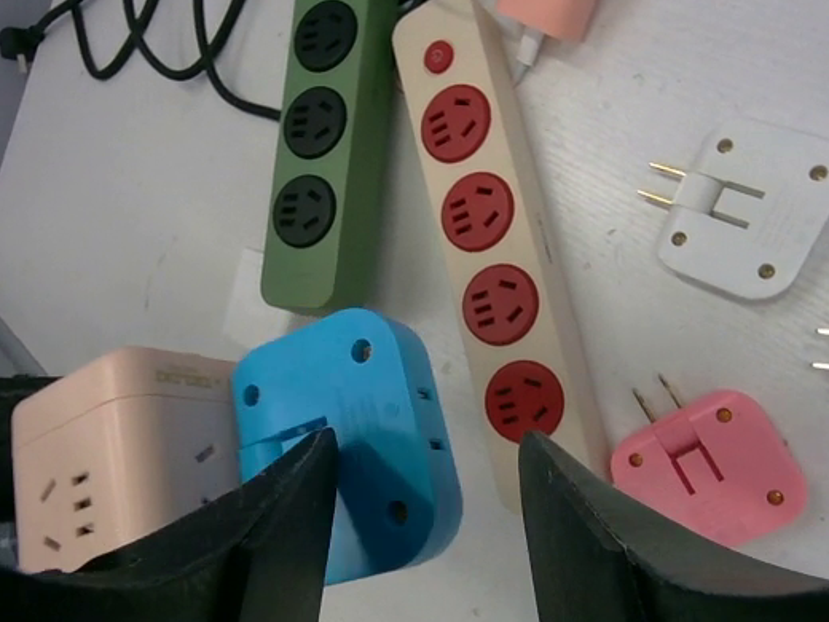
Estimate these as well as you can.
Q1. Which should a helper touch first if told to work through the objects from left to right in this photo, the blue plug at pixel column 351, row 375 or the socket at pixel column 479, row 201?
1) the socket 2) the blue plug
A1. 2

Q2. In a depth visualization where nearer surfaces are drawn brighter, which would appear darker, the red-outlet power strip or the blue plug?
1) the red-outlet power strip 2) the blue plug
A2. 1

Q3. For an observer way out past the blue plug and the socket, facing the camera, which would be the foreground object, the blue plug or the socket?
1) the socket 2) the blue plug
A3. 1

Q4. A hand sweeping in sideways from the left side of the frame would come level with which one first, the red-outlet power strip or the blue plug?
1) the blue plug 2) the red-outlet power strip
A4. 1

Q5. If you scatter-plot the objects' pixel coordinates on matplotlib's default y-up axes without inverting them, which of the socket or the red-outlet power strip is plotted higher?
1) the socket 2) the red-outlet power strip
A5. 2

